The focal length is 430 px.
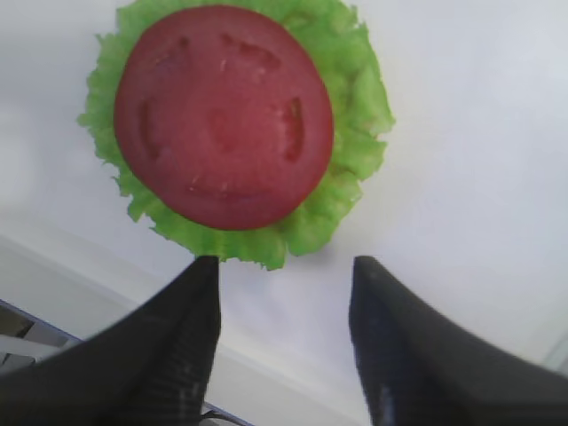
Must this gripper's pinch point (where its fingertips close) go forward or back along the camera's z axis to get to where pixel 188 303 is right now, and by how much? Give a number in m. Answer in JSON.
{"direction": "back", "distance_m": 0.032}

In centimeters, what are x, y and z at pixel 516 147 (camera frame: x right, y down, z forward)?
(9.4, -2.1, 17.8)

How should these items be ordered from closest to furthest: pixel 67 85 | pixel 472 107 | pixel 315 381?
pixel 472 107 < pixel 67 85 < pixel 315 381

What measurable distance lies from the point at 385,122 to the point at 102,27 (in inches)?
5.03

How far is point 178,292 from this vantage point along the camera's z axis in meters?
0.094

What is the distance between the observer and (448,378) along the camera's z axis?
6.1 centimetres

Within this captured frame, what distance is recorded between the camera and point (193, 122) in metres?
0.157

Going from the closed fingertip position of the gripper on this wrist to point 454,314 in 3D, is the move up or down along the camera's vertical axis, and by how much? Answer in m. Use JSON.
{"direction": "down", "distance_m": 0.028}

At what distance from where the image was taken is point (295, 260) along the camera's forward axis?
20.5cm

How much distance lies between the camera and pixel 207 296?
105 millimetres

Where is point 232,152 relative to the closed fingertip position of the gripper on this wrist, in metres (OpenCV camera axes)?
(-0.019, -0.042, 0.036)

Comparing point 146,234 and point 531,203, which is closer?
point 531,203

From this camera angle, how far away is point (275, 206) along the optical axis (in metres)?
0.164

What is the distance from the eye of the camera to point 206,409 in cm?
20.4

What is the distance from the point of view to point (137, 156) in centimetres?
16.6

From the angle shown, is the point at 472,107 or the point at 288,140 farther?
the point at 472,107

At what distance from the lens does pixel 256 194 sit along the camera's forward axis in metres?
0.162

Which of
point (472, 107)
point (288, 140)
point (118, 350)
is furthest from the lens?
point (472, 107)

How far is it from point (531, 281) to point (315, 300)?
9.6 centimetres

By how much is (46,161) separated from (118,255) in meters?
0.056

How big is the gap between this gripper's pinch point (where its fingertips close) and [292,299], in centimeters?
9.1

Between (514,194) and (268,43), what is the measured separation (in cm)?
11.9

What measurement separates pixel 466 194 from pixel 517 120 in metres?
0.035

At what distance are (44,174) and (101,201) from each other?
0.099ft

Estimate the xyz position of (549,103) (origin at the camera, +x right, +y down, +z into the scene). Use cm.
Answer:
(10.4, -3.8, 17.2)

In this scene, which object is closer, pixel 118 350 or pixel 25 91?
pixel 118 350

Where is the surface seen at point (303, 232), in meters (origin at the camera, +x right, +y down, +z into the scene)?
(0.007, 0.013, 0.177)
